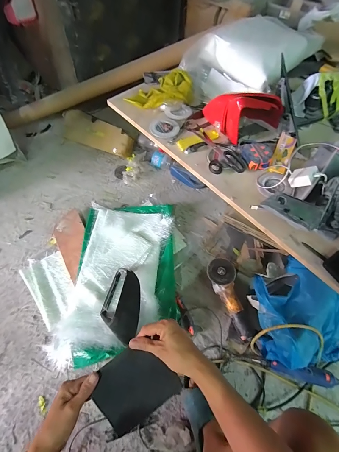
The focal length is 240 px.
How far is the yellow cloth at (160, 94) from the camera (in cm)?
87.2
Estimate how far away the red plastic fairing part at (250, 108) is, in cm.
78.5
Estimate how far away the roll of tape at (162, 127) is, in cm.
81.5
